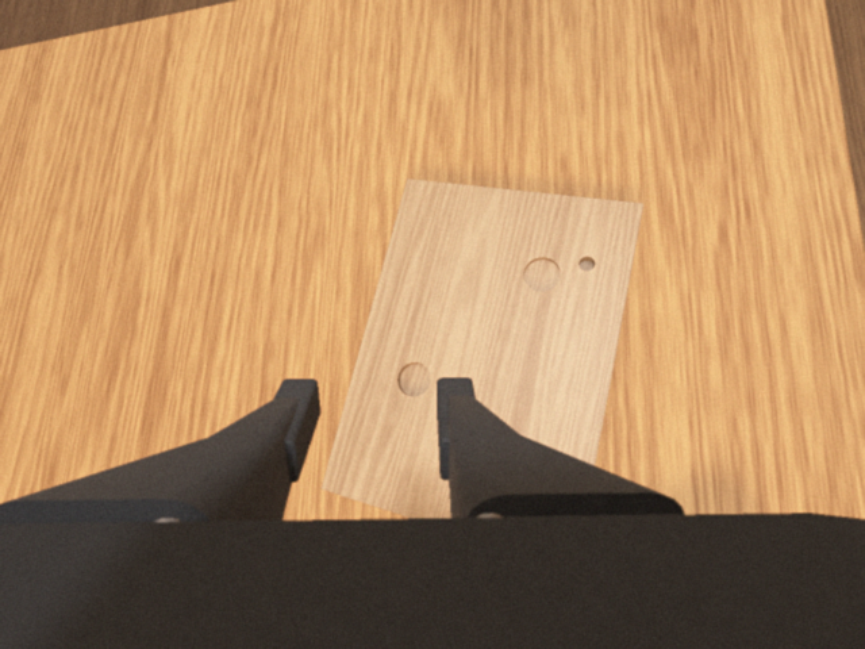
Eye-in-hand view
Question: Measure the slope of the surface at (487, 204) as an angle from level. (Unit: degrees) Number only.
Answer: 0

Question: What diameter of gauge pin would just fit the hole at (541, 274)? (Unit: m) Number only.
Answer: 0.022

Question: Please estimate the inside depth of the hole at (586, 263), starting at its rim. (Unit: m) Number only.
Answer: 0.007

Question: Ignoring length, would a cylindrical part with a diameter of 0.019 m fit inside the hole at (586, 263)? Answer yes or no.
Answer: no

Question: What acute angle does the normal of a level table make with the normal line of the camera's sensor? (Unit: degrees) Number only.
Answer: 20

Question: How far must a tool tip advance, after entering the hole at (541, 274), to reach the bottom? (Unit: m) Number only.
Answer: 0.004

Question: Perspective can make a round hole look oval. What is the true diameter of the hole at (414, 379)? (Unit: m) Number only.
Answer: 0.021

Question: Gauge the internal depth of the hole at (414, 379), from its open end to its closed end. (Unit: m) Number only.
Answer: 0.006

